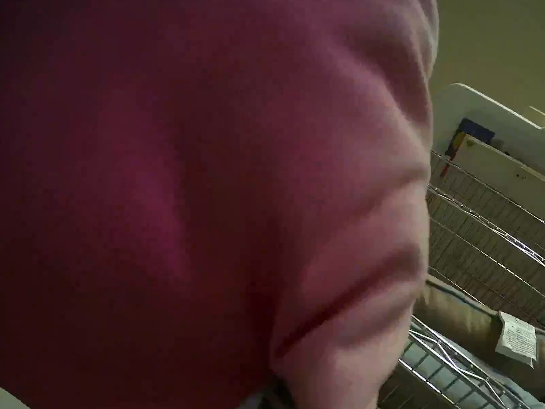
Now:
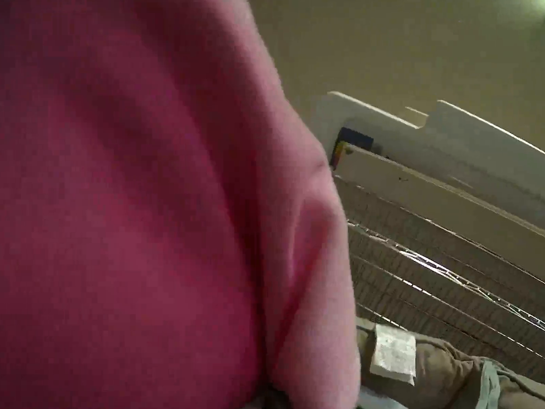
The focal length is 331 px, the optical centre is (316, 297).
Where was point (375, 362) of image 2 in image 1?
[502, 343]
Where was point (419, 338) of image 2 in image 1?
[536, 329]
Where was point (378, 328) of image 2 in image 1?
[503, 315]
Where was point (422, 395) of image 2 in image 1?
[535, 378]
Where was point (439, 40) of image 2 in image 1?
out of view
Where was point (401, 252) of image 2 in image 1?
[519, 247]
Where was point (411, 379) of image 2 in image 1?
[531, 362]
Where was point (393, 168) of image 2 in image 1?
[512, 165]
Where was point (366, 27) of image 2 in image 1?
[479, 17]
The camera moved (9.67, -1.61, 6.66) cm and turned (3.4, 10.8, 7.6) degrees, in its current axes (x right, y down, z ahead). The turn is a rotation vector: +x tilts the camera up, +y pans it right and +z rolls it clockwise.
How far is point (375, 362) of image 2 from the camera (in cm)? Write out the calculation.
Same point in image 1: (502, 343)
Lens distortion: too large to triangulate
Depth ≈ 36.9 cm
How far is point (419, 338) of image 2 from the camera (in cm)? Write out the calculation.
Same point in image 1: (536, 329)
Lens distortion: too large to triangulate
Depth ≈ 43.7 cm
